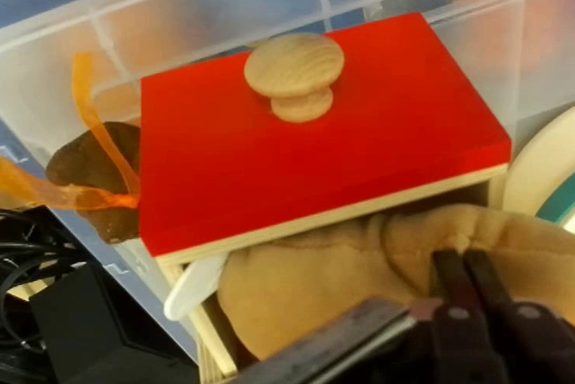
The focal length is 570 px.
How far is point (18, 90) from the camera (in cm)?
21.6
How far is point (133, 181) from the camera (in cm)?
21.6
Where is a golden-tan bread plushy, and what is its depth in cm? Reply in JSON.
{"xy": [295, 279], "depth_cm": 17.1}
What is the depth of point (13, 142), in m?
0.230
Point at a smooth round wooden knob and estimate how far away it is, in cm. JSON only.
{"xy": [292, 70], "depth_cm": 18.1}
